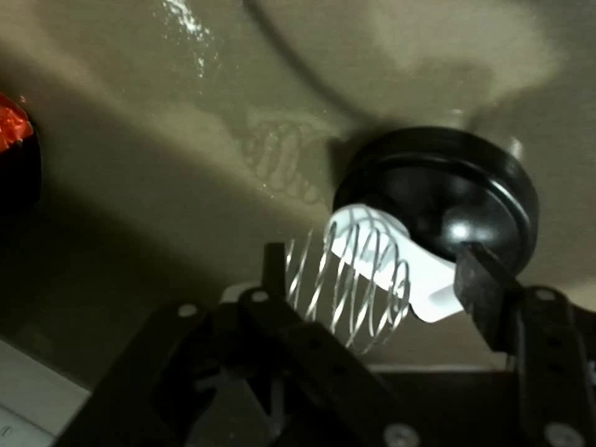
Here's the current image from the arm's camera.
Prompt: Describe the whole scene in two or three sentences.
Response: A dark gripper reaches in from the bottom of the view toward a shiny metallic-looking surface. Near its jaws are a metal wire coil, a white piece and a glossy round black object. Part of a dark object with a shiny red top shows at the left edge, and shadows fall across the surface.

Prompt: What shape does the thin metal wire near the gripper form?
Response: A series of coiled loops

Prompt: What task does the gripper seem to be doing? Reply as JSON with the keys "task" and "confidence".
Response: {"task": "handling or picking up a white object with a metal wire coil", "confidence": "medium"}

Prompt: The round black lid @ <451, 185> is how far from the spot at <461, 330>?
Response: 13.9 cm

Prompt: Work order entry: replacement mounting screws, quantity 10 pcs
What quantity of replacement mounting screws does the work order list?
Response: 10 pcs

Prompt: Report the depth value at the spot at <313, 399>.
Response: 8.3 cm

